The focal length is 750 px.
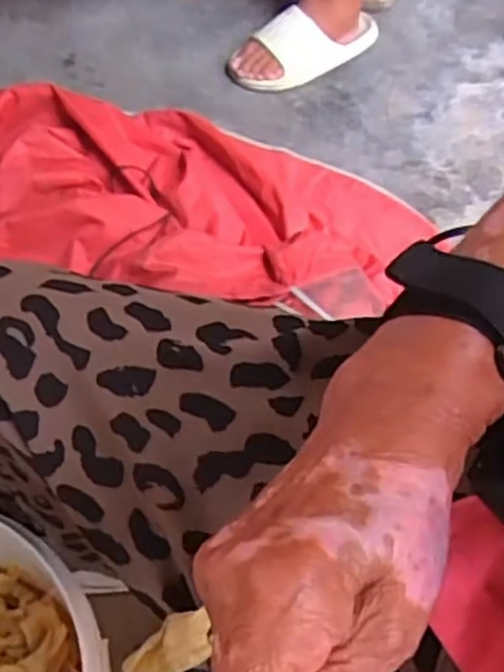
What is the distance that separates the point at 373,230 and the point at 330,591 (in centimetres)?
85.6

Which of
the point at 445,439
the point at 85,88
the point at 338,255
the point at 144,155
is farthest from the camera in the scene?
the point at 85,88

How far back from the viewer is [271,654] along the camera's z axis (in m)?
0.201

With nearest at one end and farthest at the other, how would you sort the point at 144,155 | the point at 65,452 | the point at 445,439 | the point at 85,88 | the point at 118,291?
1. the point at 445,439
2. the point at 65,452
3. the point at 118,291
4. the point at 144,155
5. the point at 85,88

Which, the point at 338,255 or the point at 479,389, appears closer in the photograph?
the point at 479,389

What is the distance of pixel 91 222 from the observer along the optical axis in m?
0.927

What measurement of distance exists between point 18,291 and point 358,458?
229 millimetres

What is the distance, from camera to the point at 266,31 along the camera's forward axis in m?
1.123

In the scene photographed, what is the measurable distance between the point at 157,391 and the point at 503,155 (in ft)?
3.019

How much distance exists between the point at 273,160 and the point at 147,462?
78.8 centimetres

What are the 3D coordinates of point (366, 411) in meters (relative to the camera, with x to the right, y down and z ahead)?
(0.037, 0.025, 0.254)

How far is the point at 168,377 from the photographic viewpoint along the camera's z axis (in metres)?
0.366

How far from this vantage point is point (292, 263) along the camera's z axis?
901mm

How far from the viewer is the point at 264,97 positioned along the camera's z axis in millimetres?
1155

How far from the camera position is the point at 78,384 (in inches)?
14.55

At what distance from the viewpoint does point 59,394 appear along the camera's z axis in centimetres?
37.1

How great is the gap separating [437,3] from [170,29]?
46.9 centimetres

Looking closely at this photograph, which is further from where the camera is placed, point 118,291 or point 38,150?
point 38,150

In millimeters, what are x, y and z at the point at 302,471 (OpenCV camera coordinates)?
(16, 43, 242)

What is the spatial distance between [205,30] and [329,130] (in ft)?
0.942

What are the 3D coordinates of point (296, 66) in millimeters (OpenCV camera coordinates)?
(68, -416, 1154)

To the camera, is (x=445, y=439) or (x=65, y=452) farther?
(x=65, y=452)

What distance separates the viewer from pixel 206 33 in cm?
122.6
